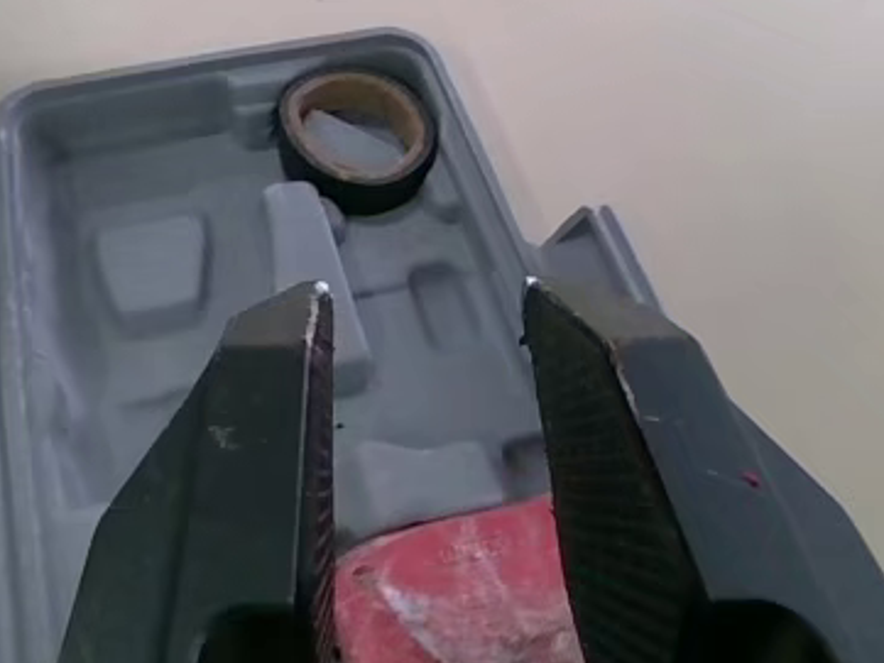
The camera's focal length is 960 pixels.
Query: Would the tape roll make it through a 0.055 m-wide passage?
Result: Yes
